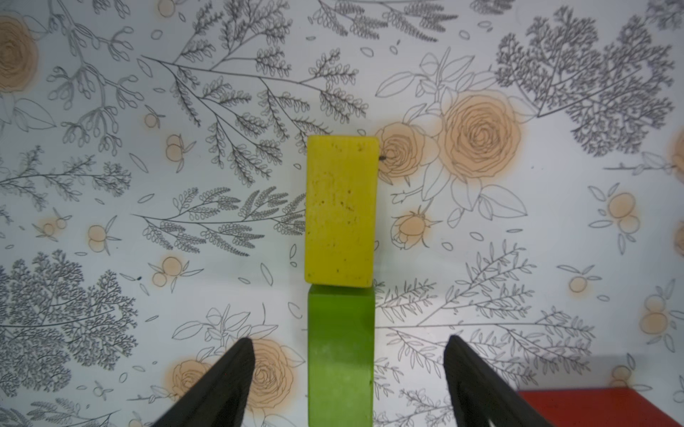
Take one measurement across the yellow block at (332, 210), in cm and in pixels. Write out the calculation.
Real span ≈ 2.9 cm
Endpoints: (305, 210), (375, 212)
Span in the image = √((375 − 305)² + (212 − 210)²) = 70 px
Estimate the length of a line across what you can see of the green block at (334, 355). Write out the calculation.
Real span ≈ 2.9 cm
Endpoints: (308, 355), (373, 356)
Span in the image = √((373 − 308)² + (356 − 355)²) = 65 px
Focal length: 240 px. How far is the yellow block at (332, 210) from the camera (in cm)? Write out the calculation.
Depth = focal length × real span / span in the image = 240 × 2.9 / 70 = 9.9 cm
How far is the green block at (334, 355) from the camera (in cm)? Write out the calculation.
Depth = focal length × real span / span in the image = 240 × 2.9 / 65 = 10.7 cm
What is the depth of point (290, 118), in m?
0.126
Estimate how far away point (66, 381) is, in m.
0.151
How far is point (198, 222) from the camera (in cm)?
13.5
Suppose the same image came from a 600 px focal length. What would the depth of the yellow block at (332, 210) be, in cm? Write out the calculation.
Depth = focal length × real span / span in the image = 600 × 2.9 / 70 = 24.9 cm
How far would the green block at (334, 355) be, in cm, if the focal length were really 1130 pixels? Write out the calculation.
Depth = focal length × real span / span in the image = 1130 × 2.9 / 65 = 50.4 cm
